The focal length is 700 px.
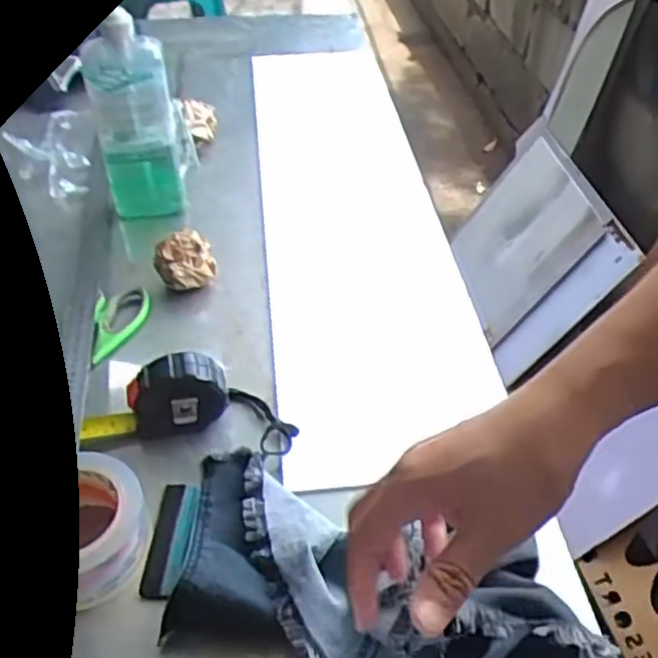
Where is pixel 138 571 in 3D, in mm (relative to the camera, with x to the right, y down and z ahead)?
(-150, 191, 551)

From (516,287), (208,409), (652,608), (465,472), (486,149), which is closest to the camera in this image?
(465,472)

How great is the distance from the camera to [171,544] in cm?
57.0

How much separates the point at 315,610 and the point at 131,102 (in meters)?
0.60

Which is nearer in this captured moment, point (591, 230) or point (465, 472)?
point (465, 472)

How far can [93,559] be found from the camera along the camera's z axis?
1.690 feet

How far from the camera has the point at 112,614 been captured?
0.53 meters

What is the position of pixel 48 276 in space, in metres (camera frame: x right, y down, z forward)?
(-0.330, -0.062, 0.823)

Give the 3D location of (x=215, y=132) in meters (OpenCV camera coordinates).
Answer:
(-0.168, -0.290, 1.034)

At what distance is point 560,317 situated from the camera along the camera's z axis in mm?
1650

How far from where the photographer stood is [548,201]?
1756 millimetres

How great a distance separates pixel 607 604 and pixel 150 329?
1.01 meters

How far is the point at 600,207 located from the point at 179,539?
1.35 meters

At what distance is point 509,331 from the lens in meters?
1.74

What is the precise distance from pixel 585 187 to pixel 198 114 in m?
1.03

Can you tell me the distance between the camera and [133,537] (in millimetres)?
547

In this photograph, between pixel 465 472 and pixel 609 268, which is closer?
pixel 465 472

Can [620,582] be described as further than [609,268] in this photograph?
No

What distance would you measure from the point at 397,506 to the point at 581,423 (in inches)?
3.92

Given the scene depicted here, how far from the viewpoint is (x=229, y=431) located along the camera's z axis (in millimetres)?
659

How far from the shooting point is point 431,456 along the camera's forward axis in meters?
0.35

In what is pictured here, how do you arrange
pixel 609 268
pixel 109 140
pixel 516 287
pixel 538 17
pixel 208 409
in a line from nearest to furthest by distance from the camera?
1. pixel 208 409
2. pixel 109 140
3. pixel 609 268
4. pixel 516 287
5. pixel 538 17

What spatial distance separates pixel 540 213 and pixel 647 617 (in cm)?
96.4
